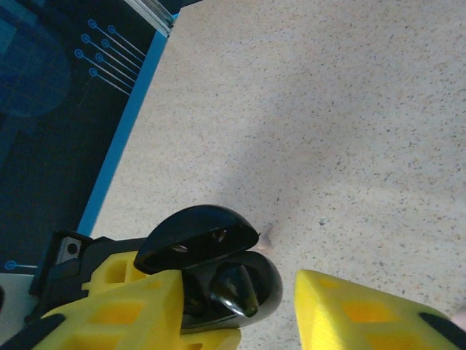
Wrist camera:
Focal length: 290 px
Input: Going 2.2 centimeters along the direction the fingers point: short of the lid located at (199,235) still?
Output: No
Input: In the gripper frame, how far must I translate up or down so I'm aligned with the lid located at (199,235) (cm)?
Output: up: 1.3
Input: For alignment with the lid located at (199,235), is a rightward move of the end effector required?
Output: No
